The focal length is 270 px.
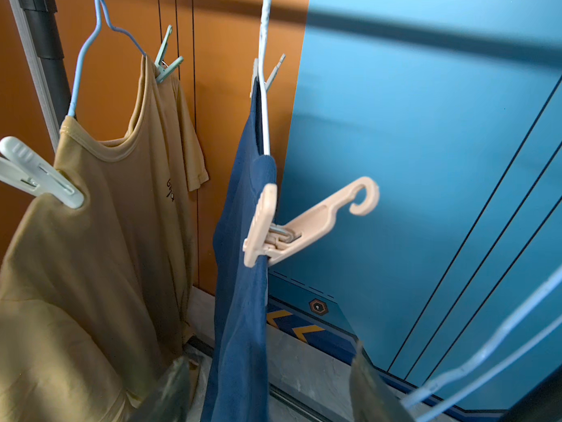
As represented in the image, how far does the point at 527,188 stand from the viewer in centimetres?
39.4

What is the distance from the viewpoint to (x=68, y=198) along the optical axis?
19.6cm

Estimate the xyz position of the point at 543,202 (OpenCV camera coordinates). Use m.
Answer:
(0.364, -0.010, 0.394)

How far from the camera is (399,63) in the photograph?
0.387 metres

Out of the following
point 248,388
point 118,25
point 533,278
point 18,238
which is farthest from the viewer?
point 118,25

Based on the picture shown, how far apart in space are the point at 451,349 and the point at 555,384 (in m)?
0.376

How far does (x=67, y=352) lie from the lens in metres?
0.197

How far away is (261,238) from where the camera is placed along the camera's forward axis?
120 millimetres

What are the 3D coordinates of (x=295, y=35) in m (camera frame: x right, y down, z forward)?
(0.021, -0.248, 0.420)

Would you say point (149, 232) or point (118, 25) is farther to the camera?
point (118, 25)

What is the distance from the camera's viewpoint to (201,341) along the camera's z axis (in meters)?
0.606

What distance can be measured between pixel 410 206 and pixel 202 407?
1.724 ft

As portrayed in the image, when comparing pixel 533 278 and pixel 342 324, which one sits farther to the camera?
pixel 342 324

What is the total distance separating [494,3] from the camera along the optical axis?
13.03 inches

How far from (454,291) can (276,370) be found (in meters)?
0.395

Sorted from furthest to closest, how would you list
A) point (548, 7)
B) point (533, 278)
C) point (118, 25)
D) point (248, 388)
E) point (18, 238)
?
point (118, 25) → point (533, 278) → point (548, 7) → point (18, 238) → point (248, 388)

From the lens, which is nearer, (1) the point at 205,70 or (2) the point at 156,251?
(2) the point at 156,251

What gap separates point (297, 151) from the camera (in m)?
0.496

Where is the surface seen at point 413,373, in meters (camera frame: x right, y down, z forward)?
(0.295, 0.338, 0.614)

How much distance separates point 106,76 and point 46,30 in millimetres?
336

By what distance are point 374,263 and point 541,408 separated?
312mm

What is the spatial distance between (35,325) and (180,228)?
13.01 inches

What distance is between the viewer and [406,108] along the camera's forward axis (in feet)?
1.335
